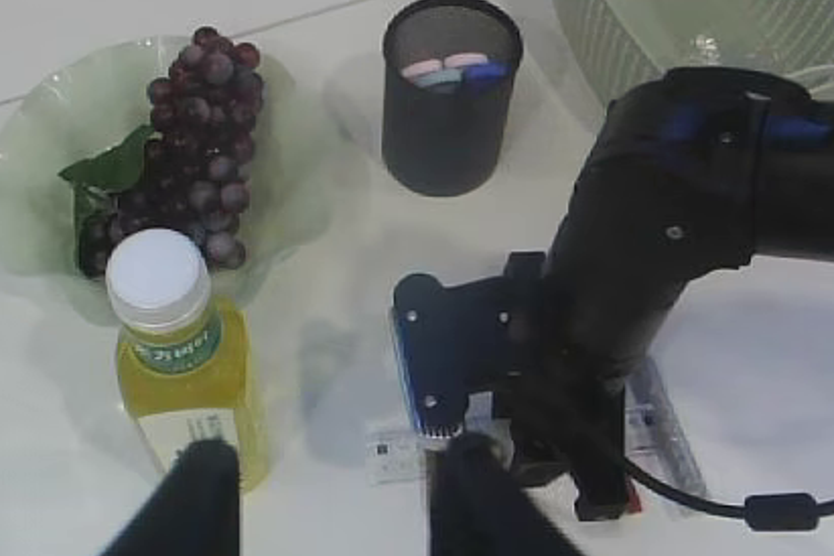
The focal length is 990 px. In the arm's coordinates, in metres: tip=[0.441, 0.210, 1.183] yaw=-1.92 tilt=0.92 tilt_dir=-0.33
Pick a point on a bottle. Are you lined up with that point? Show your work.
Bottle: pixel (177, 370)
Spot straight below the gripper: below the picture
Gap right in the picture ≈ -0.072 m
Gap up in the picture ≈ 0.145 m
Picture right, in the arm's axes = (cos(yaw), sin(yaw)) = (cos(-1.92), sin(-1.92)) = (-0.342, -0.940)
Picture up, in the arm's axes = (-sin(yaw), cos(yaw)) = (0.940, -0.342)
Move = gap right · picture right + gap up · picture up = -0.072 · (-0.342, -0.940) + 0.145 · (0.940, -0.342) = (0.161, 0.018) m
Target = tip + move = (0.441, 0.210) + (0.161, 0.018) = (0.602, 0.228) m
Distance to move = √(0.161² + 0.018²) = 0.162 m
Lined up (within 0.02 m)? 0.162 ≥ 0.02, so no
